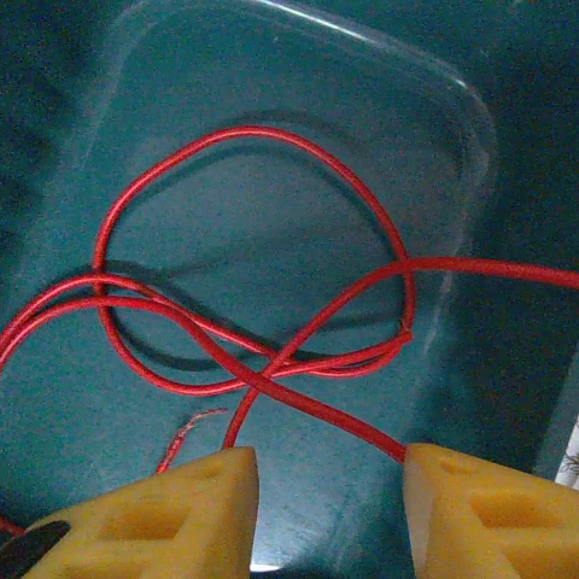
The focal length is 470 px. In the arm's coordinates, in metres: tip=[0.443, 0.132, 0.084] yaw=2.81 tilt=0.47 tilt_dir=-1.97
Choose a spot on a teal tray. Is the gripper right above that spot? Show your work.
Teal tray: pixel (506, 126)
Spot straight below the gripper: (322, 402)
Error right in the image ≈ 0.060 m
Error up in the image ≈ 0.089 m
Image right, in the arm's axes = (cos(yaw), sin(yaw)) = (cos(2.81), sin(2.81)) = (-0.946, 0.326)
Image up, in the arm's axes = (-sin(yaw), cos(yaw)) = (-0.326, -0.946)
Move = error right × image right + error up × image up = 0.060 × (-0.946, 0.326) + 0.089 × (-0.326, -0.946) = (-0.086, -0.065) m
New position = tip + move = (0.443, 0.132) + (-0.086, -0.065) = (0.357, 0.067) m
Length of the move = √((-0.086)² + (-0.065)²) = 0.108 m
Lined up (within 0.02 m)? 0.108 ≥ 0.02, so no
